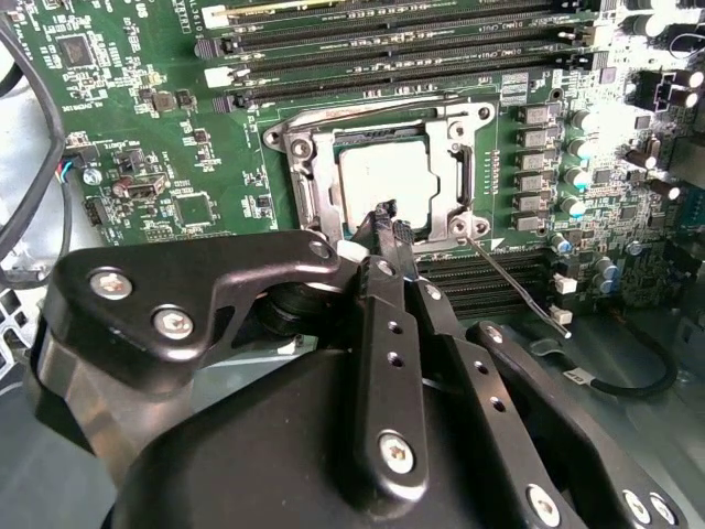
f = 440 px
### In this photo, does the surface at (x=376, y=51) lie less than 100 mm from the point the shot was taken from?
Nope.

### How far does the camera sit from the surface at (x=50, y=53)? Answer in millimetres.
177 mm.

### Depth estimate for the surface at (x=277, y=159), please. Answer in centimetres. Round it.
Roughly 20 cm.

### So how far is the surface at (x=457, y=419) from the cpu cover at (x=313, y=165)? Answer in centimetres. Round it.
approx 14 cm

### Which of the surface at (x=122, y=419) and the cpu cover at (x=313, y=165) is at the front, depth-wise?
The closer one is the surface at (x=122, y=419).

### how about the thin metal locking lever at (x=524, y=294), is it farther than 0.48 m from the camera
Nope.

